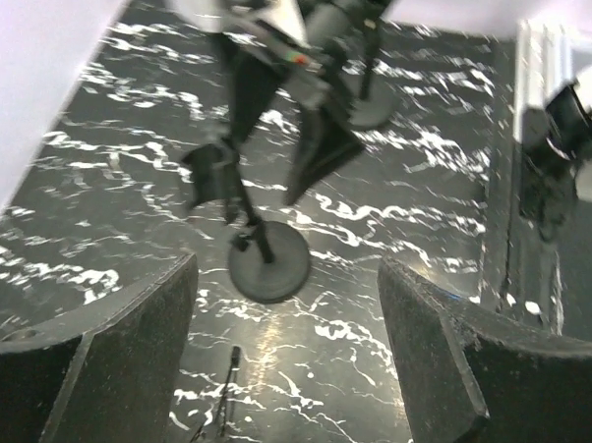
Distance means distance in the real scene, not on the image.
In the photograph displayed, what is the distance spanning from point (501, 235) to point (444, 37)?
15.03 inches

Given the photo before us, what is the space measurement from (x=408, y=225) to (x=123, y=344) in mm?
510

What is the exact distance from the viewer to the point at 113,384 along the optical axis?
3.19 inches

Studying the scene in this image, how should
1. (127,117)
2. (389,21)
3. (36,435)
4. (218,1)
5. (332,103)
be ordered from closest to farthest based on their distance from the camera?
(36,435)
(218,1)
(332,103)
(127,117)
(389,21)

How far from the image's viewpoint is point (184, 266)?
0.133 m

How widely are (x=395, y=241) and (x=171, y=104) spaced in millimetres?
431

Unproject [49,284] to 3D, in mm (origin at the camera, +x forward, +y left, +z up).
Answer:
(532, 346, -88)

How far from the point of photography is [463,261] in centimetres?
53.3

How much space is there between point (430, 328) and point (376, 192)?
19.39 inches

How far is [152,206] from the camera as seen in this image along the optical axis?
0.574 meters

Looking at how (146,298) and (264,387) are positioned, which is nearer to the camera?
(146,298)

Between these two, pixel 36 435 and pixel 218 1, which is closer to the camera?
pixel 36 435

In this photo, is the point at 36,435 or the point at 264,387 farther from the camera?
the point at 264,387

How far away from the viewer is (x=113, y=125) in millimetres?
634

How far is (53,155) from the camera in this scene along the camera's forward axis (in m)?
0.614

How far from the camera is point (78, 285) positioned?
1.740ft

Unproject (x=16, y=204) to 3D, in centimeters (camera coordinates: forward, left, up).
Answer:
(58.1, 43.0, 2.6)

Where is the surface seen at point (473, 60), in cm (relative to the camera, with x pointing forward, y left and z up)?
(67.1, -31.2, 28.3)

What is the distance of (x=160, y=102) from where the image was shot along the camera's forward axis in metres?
0.649

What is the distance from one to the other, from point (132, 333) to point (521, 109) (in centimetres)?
70.9

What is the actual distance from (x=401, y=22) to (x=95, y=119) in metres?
0.574

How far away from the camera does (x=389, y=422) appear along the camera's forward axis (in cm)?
45.8

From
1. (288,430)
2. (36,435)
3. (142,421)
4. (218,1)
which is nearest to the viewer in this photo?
(36,435)
